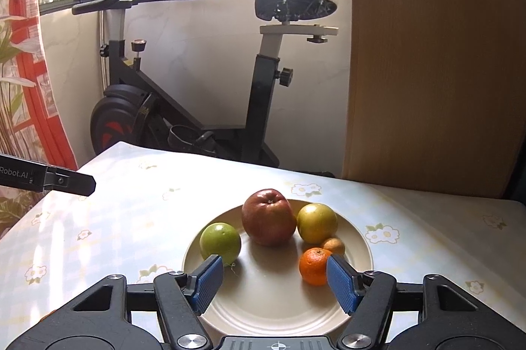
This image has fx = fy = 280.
(1) In a mirrored copy of the camera image, which side of the green fruit at pixel (220,239) would the yellow fruit at pixel (316,220) appear on: right or left?
Solution: Left
(2) Scanning the image column by column from left to right, which do you reach first, the green fruit at pixel (220,239) or the yellow fruit at pixel (316,220)?
Solution: The green fruit
